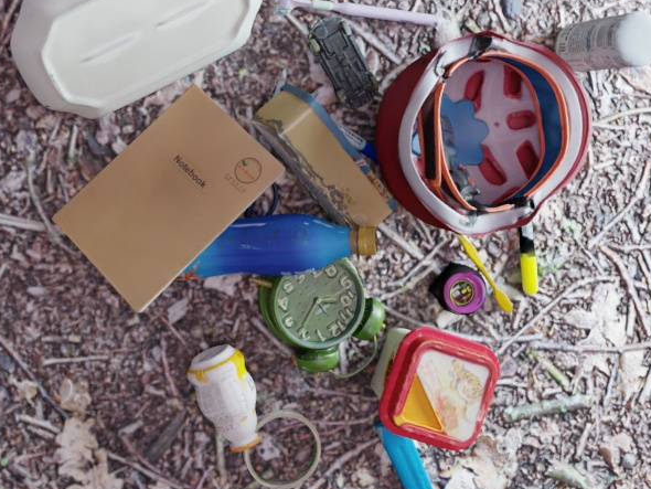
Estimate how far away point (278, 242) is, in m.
1.010
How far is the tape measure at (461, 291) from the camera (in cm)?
114.9
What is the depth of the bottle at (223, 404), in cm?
107.7
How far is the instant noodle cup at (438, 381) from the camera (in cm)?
109.8
